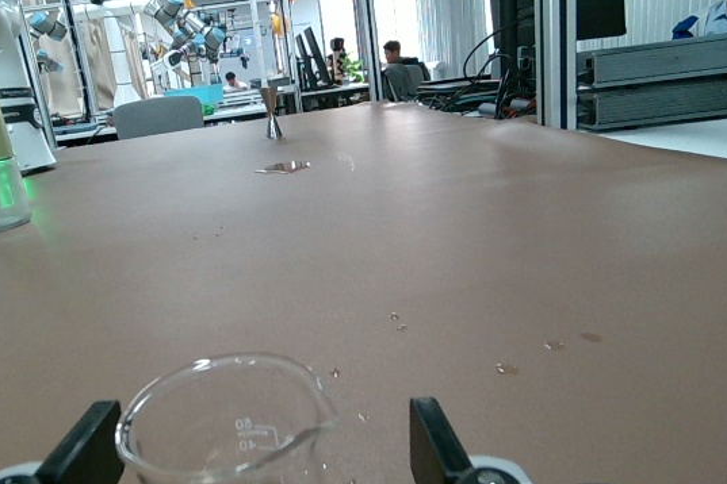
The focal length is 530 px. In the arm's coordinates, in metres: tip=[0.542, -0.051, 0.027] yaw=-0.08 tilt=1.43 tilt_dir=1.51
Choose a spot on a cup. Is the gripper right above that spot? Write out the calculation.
Cup: pixel (232, 458)
Going straight down, the gripper lands at: (278, 471)
Offset right in the image ≈ -0.015 m
Offset up in the image ≈ 0.004 m
Image right, in the arm's axes = (cos(yaw), sin(yaw)) = (cos(-0.08), sin(-0.08)) = (0.997, -0.080)
Image up, in the arm's axes = (-sin(yaw), cos(yaw)) = (0.080, 0.997)
Move = offset right × image right + offset up × image up = -0.015 × (0.997, -0.080) + 0.004 × (0.080, 0.997) = (-0.015, 0.005) m
Goal = tip + move = (0.542, -0.051) + (-0.015, 0.005) = (0.527, -0.046) m
Distance to move = √((-0.015)² + 0.005²) = 0.016 m
Lined up (within 0.02 m)? 0.016 < 0.02, so yes
